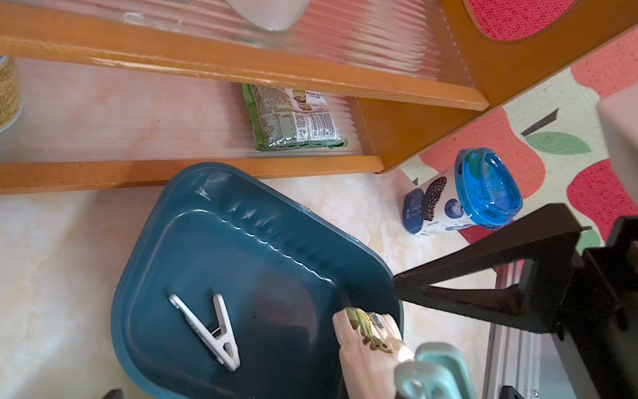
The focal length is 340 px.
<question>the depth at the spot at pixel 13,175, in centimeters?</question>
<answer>Looks like 20.5 cm.</answer>
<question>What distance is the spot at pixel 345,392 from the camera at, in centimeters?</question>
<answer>It's roughly 32.7 cm from the lens.</answer>
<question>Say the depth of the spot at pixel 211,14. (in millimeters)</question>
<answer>190 mm or so.</answer>
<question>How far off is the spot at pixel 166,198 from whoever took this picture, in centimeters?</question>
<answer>That's 22.8 cm.</answer>
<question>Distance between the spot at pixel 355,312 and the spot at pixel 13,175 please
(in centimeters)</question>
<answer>27.4 cm or so.</answer>
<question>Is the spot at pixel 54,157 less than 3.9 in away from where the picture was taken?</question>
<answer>no</answer>
